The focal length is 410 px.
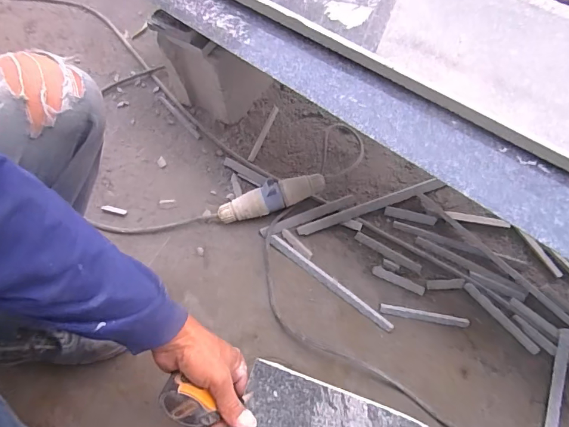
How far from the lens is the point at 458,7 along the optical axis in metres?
0.64

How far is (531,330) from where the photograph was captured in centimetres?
66.9

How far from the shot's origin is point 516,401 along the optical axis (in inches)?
24.84

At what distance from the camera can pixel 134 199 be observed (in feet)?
2.60

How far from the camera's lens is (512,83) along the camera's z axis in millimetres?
558

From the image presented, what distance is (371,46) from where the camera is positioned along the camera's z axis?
0.57m

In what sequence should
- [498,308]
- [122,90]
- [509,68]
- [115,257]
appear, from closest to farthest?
[115,257], [509,68], [498,308], [122,90]

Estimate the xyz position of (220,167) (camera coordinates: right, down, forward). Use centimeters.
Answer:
(-12.7, -9.2, 81.2)

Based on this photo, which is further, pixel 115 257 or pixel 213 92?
pixel 213 92

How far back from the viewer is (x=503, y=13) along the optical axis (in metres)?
0.63

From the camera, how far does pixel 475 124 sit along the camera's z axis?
1.798ft

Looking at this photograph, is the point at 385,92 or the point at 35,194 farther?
the point at 385,92

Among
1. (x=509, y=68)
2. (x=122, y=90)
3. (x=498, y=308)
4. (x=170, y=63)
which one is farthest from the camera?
(x=122, y=90)

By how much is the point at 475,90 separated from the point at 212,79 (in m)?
0.42

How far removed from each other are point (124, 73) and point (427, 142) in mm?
719

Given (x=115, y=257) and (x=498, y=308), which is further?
(x=498, y=308)

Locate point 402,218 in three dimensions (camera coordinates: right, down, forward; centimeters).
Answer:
(22.0, 0.9, 76.2)

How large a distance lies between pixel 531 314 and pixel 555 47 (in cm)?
42.0

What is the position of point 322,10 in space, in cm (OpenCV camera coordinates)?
(5.7, -30.7, 61.7)

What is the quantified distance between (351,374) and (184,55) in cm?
60.5

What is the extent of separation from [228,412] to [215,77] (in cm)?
52.1

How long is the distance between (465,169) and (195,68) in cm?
47.5

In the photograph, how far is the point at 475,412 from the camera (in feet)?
2.05
